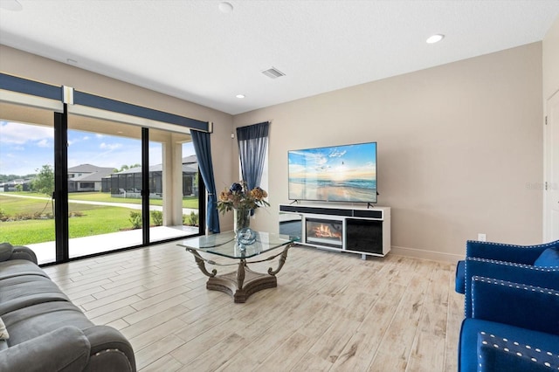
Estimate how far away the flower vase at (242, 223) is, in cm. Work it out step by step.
Edge pixels: (236, 208), (236, 234)
Real size ~ 28.3 cm
Apparent size = 234 - 208 = 26 px
Focal length ~ 250 px
Distance from the camera = focal length * real size / apparent size = 250 * 28.3 / 26 = 272.1 cm
